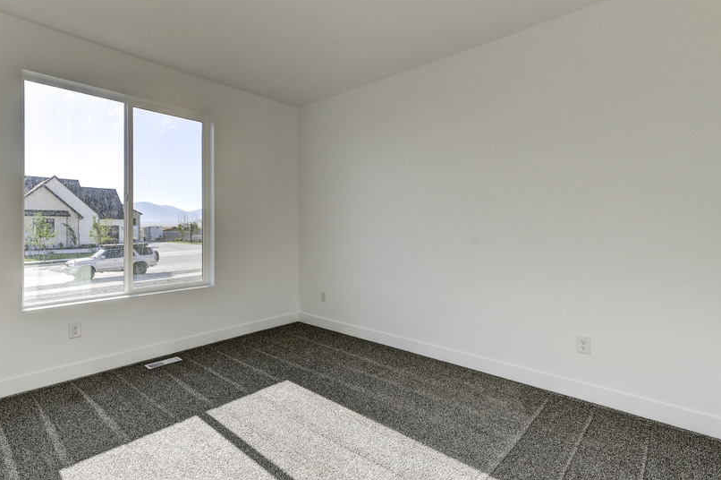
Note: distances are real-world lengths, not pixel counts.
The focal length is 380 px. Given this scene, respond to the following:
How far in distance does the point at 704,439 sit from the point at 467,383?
4.39 ft

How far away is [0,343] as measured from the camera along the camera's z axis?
2.60 m

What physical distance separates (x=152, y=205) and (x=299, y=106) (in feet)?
7.00

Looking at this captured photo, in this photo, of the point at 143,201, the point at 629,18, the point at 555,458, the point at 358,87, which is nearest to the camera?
the point at 555,458

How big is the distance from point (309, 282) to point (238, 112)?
2104 millimetres

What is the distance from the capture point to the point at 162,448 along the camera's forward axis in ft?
6.87

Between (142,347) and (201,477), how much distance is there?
187 cm

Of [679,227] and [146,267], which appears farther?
[146,267]

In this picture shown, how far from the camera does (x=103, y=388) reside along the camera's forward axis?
279 centimetres

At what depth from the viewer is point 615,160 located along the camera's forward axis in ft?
8.41

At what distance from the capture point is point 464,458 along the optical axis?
6.79 feet

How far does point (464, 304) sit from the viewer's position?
11.0 ft

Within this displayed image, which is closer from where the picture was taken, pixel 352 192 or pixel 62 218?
pixel 62 218

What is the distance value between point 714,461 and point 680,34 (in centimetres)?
237

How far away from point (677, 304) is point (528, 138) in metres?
1.43

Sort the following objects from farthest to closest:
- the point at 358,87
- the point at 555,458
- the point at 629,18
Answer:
the point at 358,87
the point at 629,18
the point at 555,458

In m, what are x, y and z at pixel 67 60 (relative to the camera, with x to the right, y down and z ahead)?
(-2.29, -1.40, 2.85)

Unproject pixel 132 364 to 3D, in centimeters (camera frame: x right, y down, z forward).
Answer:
(-196, 107, 325)

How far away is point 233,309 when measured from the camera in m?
4.05

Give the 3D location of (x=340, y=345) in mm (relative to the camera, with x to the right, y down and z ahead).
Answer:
(-213, 1052, 3890)

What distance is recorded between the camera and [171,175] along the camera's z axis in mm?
3590

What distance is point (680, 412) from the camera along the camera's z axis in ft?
7.89

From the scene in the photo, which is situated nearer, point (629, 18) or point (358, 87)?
point (629, 18)
